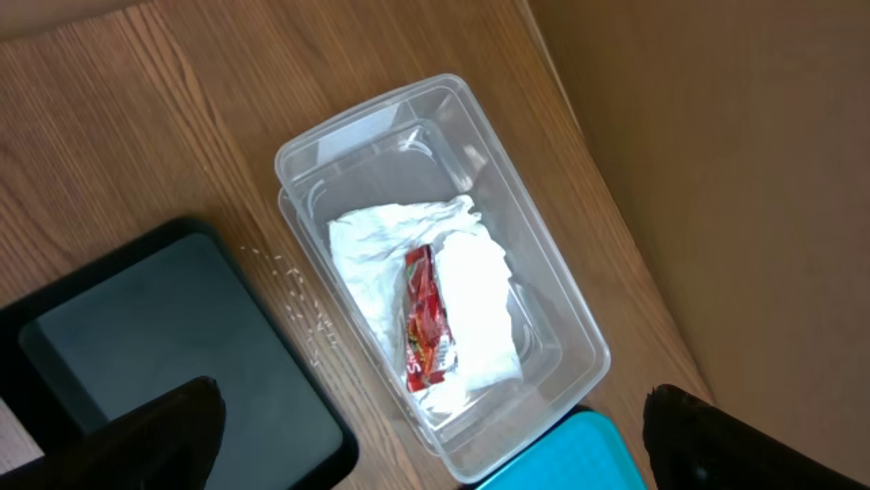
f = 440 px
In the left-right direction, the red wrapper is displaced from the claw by 0.007 meters to the left.
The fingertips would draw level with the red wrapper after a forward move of 0.258 meters.
